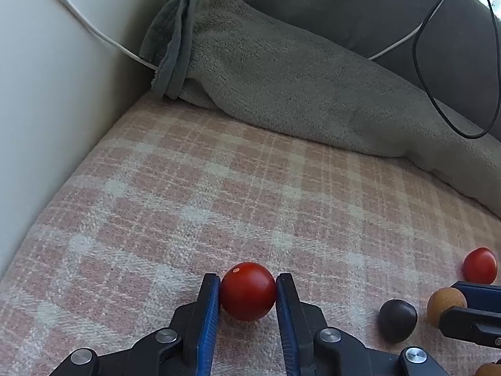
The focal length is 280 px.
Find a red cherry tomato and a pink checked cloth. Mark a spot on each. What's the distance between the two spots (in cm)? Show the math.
Red cherry tomato: at (247, 292), depth ≈ 11.2 cm
Pink checked cloth: at (170, 197), depth ≈ 15.8 cm
Difference across the image ≈ 5.9 cm
Depth difference = 15.8 − 11.2 = 4.6 cm
Total distance = √(difference across the image² + depth difference²) = √(5.9² + 4.6²) = 7.5 cm
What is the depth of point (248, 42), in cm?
19.4
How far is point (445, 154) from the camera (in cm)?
22.8
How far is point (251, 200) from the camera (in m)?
0.17
